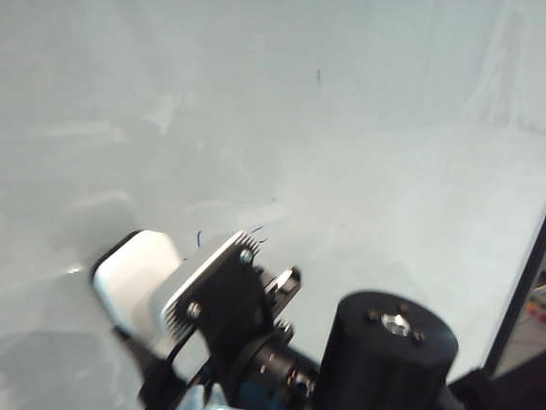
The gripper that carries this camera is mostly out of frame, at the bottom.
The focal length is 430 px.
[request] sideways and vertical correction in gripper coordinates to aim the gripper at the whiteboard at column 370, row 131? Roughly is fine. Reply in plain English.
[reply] The in-plane displacement from the gripper axis to the whiteboard at column 370, row 131 amounts to 13 centimeters right and 5 centimeters down.
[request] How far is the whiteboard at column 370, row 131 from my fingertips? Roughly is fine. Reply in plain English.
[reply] The straight-line distance between the gripper tips and the whiteboard at column 370, row 131 is 40 centimeters.
